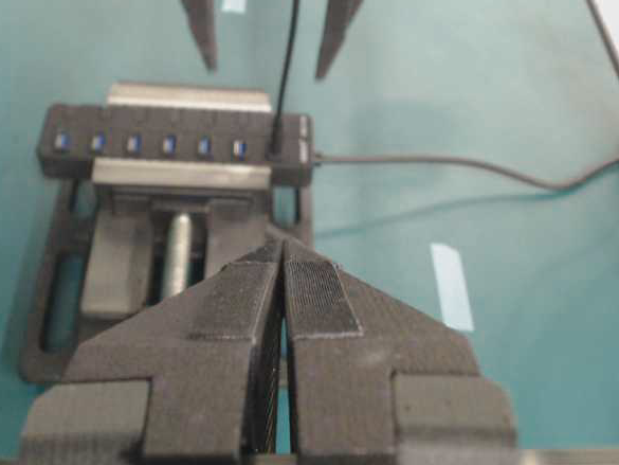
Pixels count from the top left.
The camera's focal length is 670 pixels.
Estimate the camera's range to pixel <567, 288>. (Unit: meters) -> 0.434 meters
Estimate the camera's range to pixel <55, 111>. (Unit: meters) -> 0.402 meters
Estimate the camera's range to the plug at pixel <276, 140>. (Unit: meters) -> 0.394 meters
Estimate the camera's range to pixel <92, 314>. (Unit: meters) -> 0.354 meters
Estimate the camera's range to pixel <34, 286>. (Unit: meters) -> 0.383 meters
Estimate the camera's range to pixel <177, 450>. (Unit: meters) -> 0.075 meters
